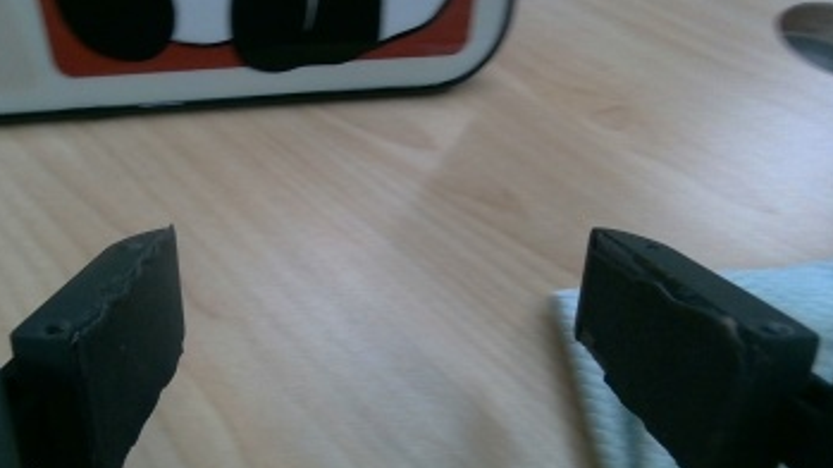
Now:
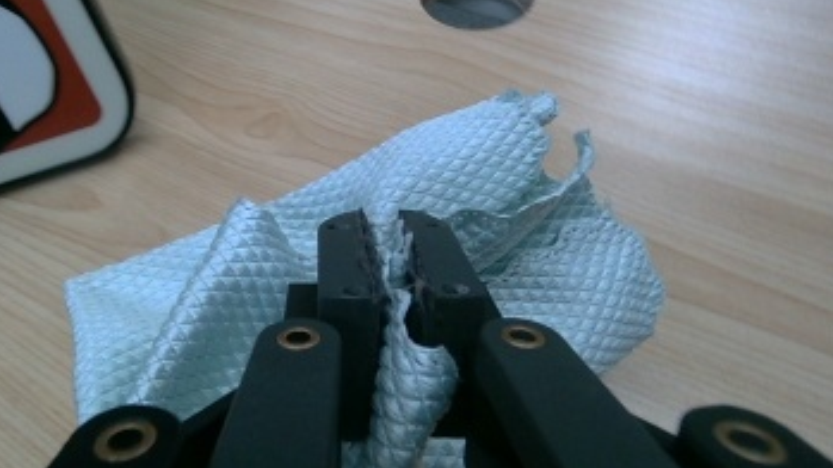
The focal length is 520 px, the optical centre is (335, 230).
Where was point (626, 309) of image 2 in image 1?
out of view
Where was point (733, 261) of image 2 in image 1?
out of view
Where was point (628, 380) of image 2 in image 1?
out of view
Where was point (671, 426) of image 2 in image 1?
out of view
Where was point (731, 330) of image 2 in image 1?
out of view
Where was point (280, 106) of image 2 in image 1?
[627, 101]
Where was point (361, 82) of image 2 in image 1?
[716, 100]
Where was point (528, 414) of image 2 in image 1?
on the gripper
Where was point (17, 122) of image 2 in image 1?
[387, 32]
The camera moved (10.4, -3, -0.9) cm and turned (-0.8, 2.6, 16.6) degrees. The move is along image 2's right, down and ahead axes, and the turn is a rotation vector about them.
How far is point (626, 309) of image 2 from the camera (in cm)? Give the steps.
In image 1: out of view, so can't triangulate
Depth by eye ≈ 10.1 cm
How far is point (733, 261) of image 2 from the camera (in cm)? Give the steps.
In image 1: out of view, so can't triangulate
Depth by eye ≈ 15.5 cm
